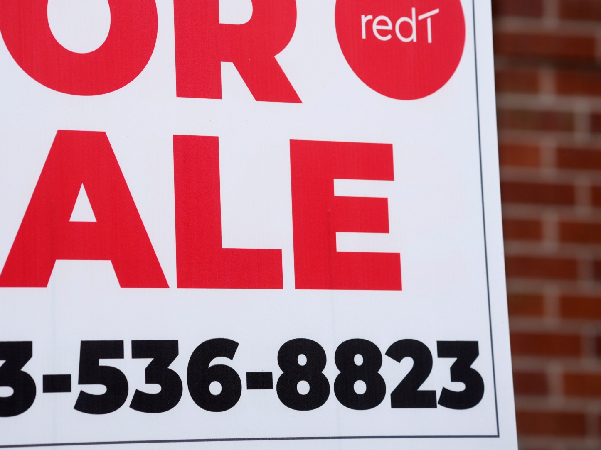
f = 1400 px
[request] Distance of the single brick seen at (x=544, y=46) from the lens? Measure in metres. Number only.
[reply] 2.62
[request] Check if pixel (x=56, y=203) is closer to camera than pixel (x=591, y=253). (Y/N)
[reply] Y
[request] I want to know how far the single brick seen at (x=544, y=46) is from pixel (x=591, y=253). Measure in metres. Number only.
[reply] 0.40
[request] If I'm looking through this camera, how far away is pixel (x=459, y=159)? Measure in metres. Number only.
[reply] 1.71
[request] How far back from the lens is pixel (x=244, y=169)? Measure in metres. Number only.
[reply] 1.66
